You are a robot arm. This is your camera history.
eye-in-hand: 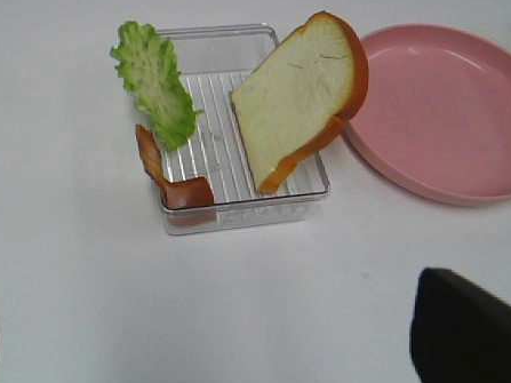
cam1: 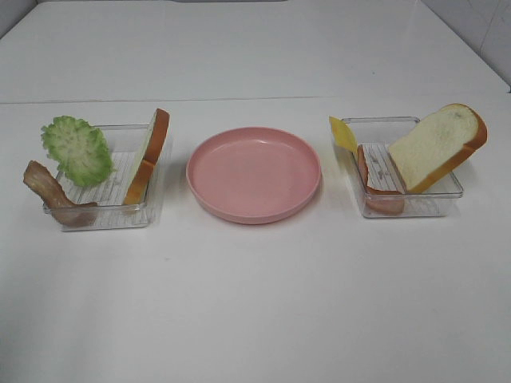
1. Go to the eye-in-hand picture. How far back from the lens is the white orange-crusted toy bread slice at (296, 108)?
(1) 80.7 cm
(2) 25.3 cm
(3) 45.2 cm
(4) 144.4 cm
3
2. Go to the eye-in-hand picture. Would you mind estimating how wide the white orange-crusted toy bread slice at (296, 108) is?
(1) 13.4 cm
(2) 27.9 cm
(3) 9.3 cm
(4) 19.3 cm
1
